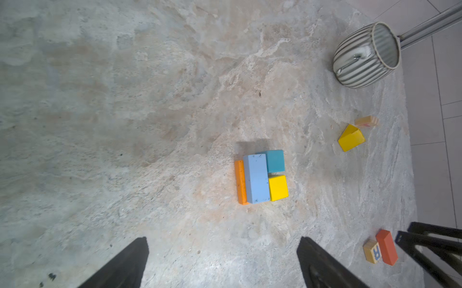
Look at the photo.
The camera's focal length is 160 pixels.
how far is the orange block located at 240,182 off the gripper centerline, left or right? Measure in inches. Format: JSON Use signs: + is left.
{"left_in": -1.1}

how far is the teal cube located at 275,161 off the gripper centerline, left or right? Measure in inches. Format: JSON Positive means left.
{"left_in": -3.1}

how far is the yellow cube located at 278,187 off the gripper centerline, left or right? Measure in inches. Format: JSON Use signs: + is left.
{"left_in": -3.2}

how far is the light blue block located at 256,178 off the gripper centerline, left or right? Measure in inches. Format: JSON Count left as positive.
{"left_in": -1.9}

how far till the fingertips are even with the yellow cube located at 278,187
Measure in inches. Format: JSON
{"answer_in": 4.8}

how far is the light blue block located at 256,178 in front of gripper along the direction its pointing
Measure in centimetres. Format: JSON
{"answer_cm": 11.8}

